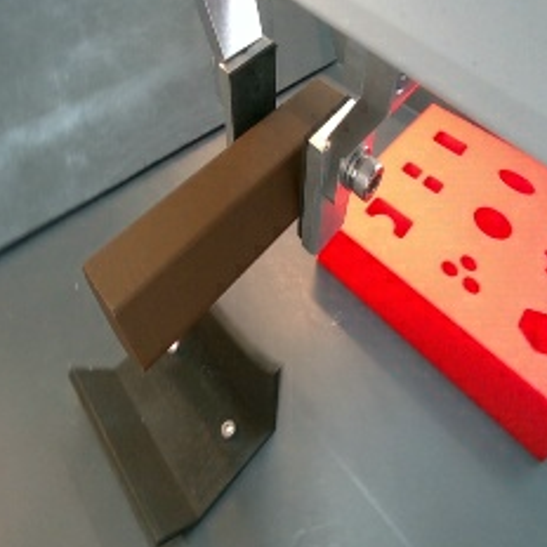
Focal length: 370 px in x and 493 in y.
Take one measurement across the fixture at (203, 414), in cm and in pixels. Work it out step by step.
Physical size ≈ 12.0 cm
Opposite edges: (109, 460), (279, 378)
Apparent size = √((279 - 109)² + (460 - 378)²) = 189 px
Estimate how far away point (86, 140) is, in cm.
41.5
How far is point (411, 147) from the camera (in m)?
0.413
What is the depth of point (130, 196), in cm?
42.8
